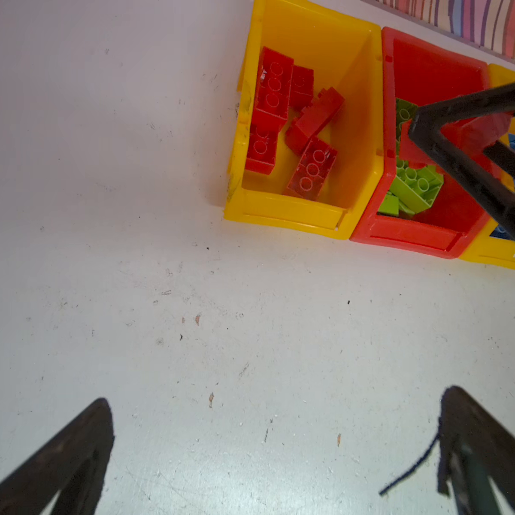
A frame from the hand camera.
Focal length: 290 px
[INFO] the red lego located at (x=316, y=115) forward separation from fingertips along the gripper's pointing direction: 24.9 centimeters
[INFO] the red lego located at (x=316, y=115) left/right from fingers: 6.9 centimeters to the right
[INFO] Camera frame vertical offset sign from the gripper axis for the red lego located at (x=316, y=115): up
